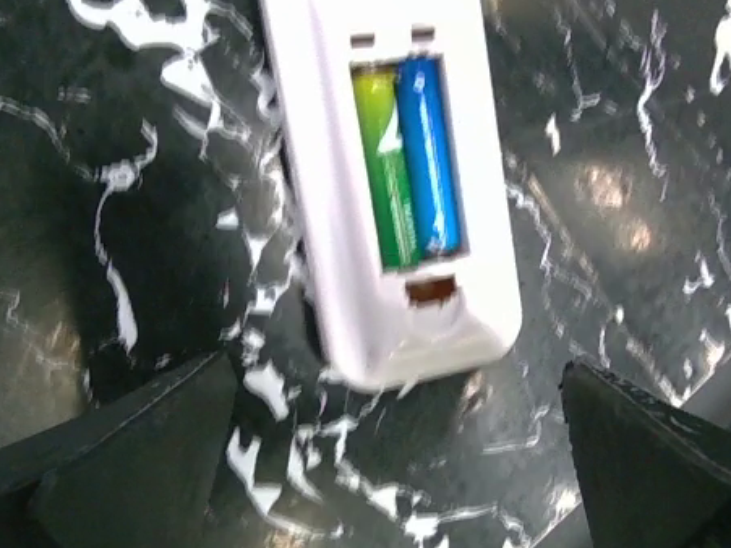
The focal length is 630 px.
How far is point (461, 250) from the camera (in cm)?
14.6
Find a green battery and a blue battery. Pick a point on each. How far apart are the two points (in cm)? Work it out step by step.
Green battery: pixel (375, 83), depth: about 13.8 cm
Blue battery: pixel (418, 80), depth: about 13.8 cm
Offset across the image: about 1.0 cm
Depth offset = 13.8 - 13.8 = 0.0 cm
Distance = sqrt(offset across the image^2 + depth offset^2) = sqrt(1.0^2 + 0.0^2) = 1.0 cm
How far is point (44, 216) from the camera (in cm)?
13.8
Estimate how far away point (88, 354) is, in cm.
14.4
